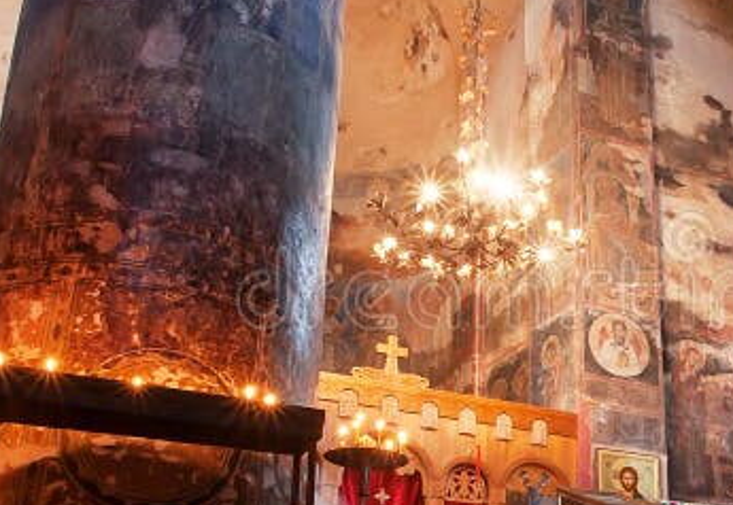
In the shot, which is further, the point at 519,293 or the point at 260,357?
the point at 519,293

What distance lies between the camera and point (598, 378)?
12378 mm

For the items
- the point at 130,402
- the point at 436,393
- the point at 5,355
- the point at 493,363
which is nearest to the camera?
the point at 130,402

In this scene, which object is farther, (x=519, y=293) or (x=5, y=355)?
(x=519, y=293)

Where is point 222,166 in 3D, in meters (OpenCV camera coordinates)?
(-0.78, -0.48, 6.04)

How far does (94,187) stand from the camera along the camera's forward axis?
19.1 feet

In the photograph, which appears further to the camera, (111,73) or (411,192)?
(411,192)

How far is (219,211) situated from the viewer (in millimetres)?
5920

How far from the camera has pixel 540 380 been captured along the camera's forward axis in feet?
43.5

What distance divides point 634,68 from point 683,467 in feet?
18.7

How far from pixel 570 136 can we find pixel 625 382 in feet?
11.3

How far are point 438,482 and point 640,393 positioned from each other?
281 cm

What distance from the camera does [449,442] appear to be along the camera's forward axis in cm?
1208

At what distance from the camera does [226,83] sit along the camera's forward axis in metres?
6.27

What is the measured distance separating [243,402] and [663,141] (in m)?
10.7

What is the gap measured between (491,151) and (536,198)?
4.21 m

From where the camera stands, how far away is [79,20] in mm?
6325

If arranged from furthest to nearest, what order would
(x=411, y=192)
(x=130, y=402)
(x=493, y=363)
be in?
(x=411, y=192)
(x=493, y=363)
(x=130, y=402)

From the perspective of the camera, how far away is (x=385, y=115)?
1883cm

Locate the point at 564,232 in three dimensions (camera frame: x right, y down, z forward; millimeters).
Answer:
(2478, -255, 12649)

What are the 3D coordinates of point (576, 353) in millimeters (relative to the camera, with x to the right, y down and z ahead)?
(2606, 1254, 12463)

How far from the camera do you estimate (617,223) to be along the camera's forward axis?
1314cm

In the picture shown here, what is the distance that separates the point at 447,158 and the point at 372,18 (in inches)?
117
